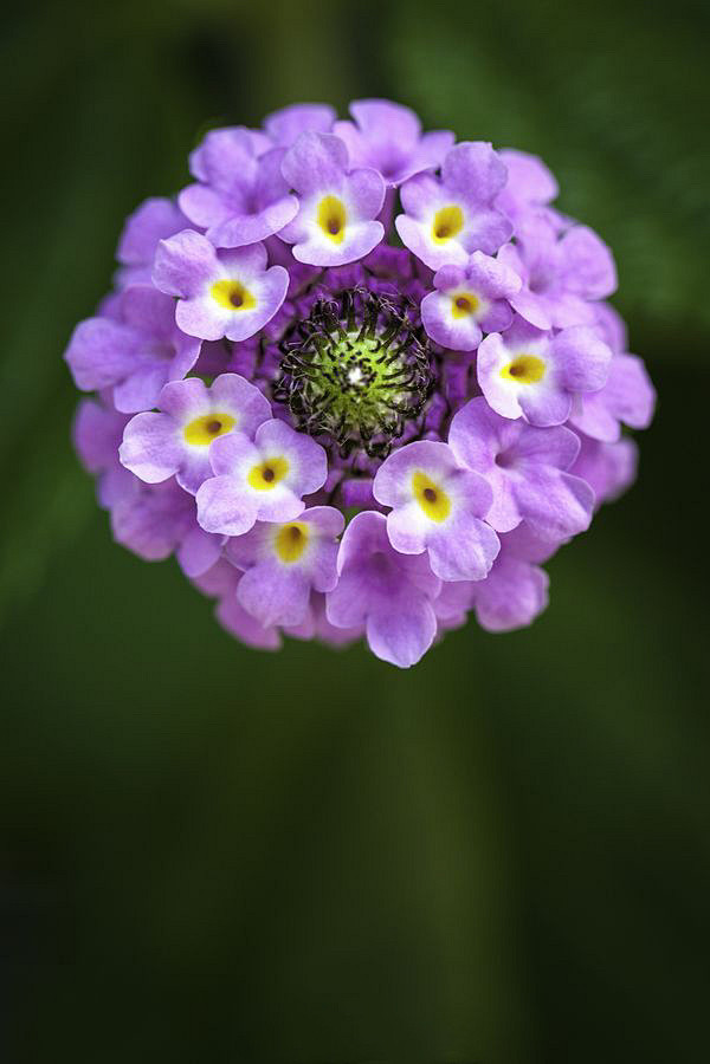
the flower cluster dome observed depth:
9.2 cm
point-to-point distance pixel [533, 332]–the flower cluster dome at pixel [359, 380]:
1.0 cm
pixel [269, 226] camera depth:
9.3 cm
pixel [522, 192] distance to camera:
10.1 cm
